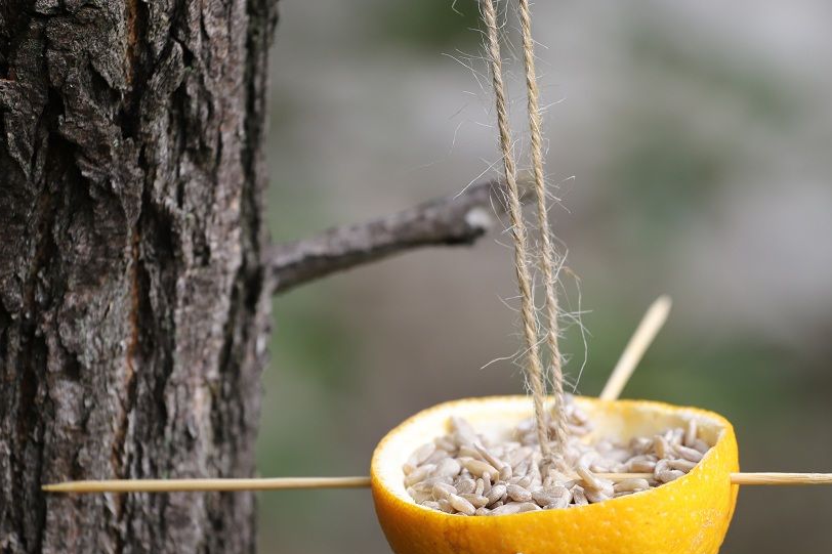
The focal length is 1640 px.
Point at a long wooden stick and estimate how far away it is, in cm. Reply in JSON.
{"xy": [211, 482], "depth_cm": 35.4}
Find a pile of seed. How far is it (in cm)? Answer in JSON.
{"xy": [535, 479], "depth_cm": 36.4}
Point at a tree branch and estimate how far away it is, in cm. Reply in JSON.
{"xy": [390, 236], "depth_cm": 43.4}
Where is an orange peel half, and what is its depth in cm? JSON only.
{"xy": [570, 543], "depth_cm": 33.5}
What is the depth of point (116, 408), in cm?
39.9
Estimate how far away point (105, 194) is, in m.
0.377
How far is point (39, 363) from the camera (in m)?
0.386
